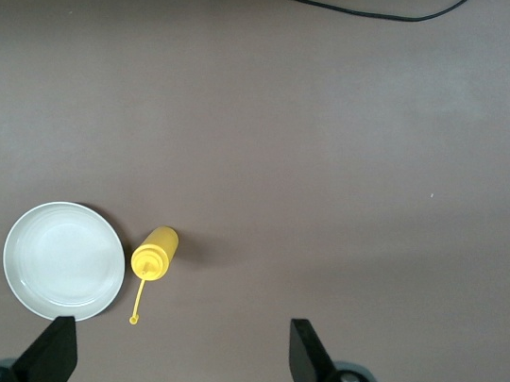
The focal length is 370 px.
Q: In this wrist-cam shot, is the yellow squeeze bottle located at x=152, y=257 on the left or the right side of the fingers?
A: left
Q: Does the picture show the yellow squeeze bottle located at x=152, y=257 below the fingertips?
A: no
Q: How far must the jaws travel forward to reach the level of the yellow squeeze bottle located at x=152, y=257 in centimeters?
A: 28.5
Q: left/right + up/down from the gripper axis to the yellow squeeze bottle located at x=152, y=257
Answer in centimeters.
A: left: 5.8 and down: 5.2
